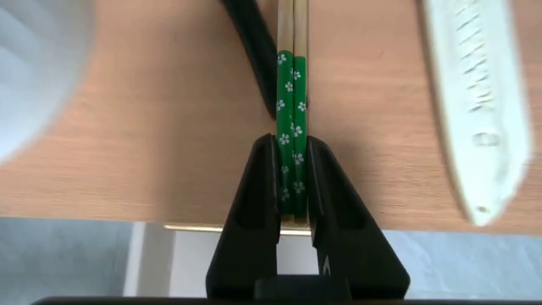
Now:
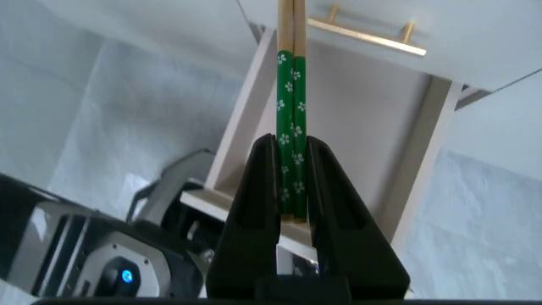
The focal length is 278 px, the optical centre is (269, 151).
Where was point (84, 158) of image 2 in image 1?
out of view
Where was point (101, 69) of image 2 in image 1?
out of view
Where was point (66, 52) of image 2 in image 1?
out of view
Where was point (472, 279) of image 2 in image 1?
out of view
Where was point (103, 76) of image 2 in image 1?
out of view
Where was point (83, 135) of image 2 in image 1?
out of view
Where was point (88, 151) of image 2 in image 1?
out of view
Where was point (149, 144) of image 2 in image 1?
out of view
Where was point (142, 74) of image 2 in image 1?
[22, 227]
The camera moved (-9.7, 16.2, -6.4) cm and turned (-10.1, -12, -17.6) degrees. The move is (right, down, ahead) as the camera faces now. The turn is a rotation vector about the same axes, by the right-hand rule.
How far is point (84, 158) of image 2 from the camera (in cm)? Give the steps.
In image 1: out of view, so can't triangulate
Depth ~ 116.0 cm
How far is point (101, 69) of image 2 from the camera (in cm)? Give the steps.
In image 1: out of view, so can't triangulate
Depth ~ 114.7 cm
